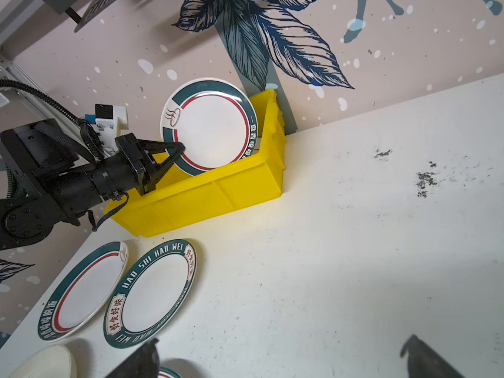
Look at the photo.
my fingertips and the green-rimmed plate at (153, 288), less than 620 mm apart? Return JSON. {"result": true}
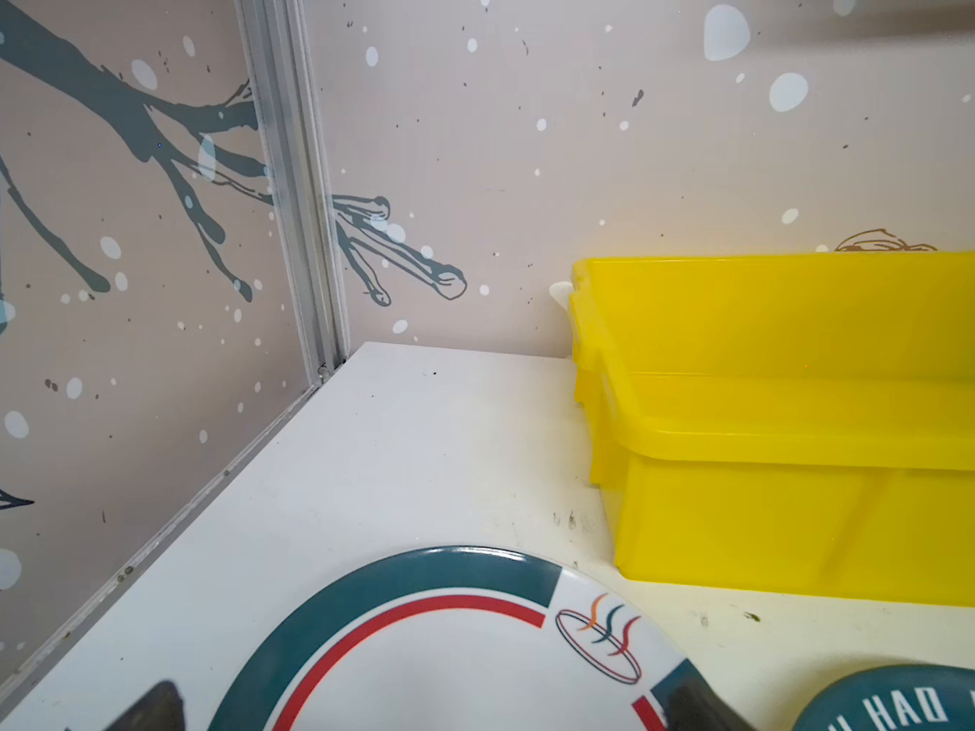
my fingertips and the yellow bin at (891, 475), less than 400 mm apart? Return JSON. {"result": true}
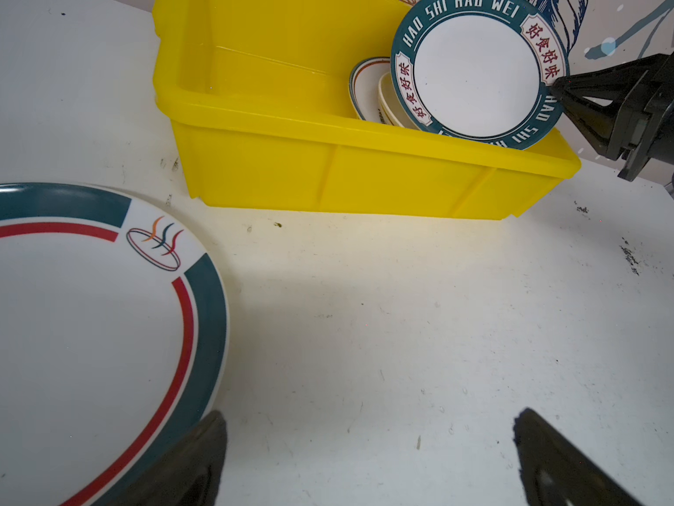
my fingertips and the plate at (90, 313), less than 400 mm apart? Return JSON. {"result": true}
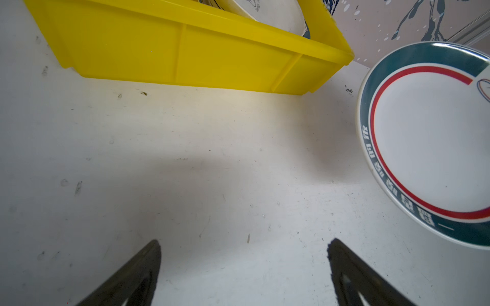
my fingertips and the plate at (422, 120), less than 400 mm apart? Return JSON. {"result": true}
